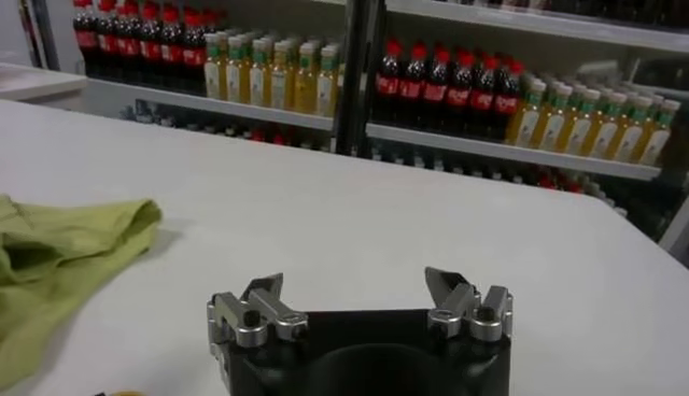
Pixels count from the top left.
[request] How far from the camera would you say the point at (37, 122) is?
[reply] 60.1 cm
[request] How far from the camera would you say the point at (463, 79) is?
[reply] 103.1 cm
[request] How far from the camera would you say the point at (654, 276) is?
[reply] 42.7 cm
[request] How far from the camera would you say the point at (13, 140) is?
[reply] 52.8 cm
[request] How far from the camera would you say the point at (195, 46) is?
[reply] 108.9 cm
